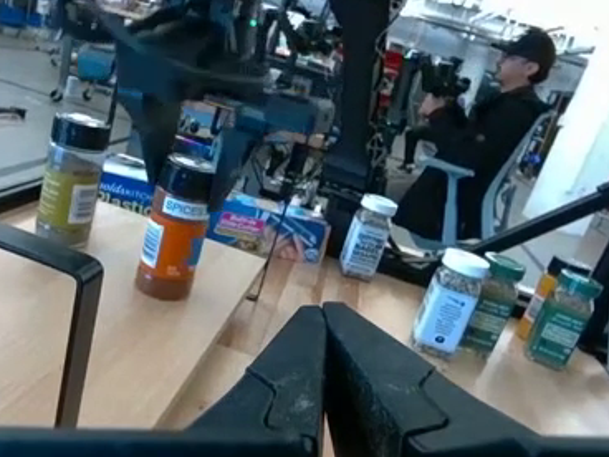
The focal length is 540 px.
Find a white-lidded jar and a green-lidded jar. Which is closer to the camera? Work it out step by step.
White-lidded jar: at (452, 295), depth ≈ 53.6 cm
Green-lidded jar: at (558, 325), depth ≈ 61.1 cm
Compare the depths: 53.6 < 61.1
Closer to the camera: white-lidded jar
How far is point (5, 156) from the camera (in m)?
2.903
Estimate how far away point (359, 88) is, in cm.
62.4
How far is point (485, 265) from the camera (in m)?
0.535
